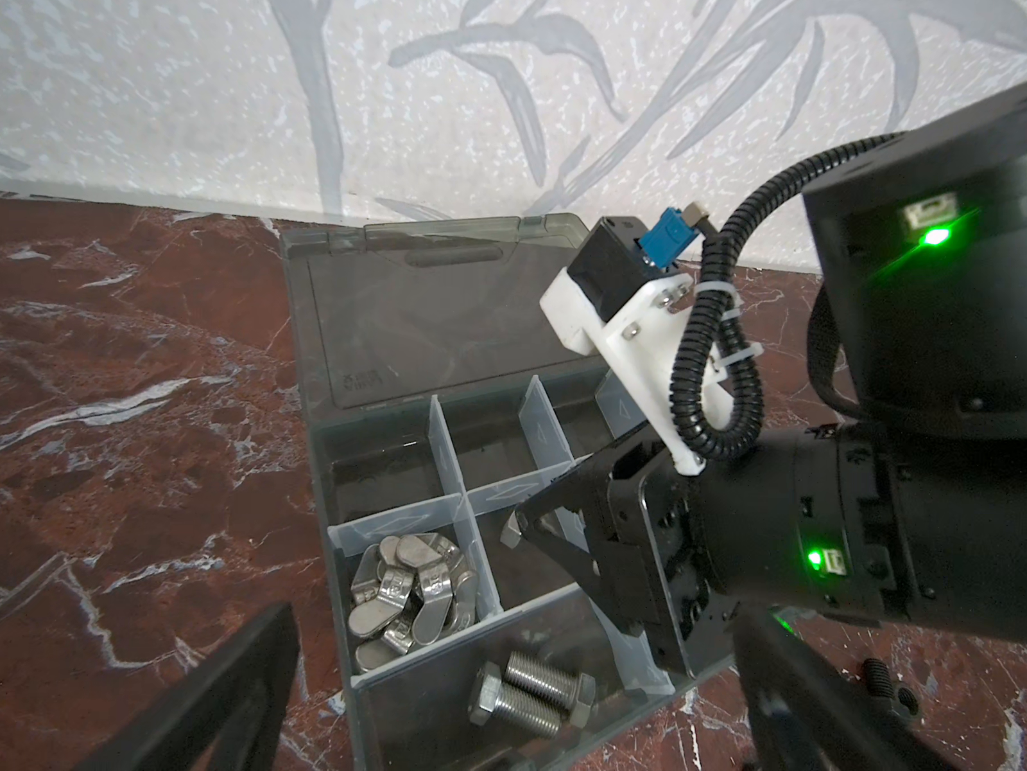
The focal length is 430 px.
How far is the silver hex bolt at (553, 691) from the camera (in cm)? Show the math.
Physical size ≈ 5.0 cm
Opposite edges: (504, 675), (593, 704)
Size in the image = √((593 - 504)² + (704 - 675)²) = 94 px
Depth = focal length · physical size / size in the image = 430 · 5.0 / 94 = 22.9 cm
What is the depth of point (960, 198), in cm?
8.0
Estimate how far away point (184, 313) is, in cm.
33.0
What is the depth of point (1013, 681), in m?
0.330
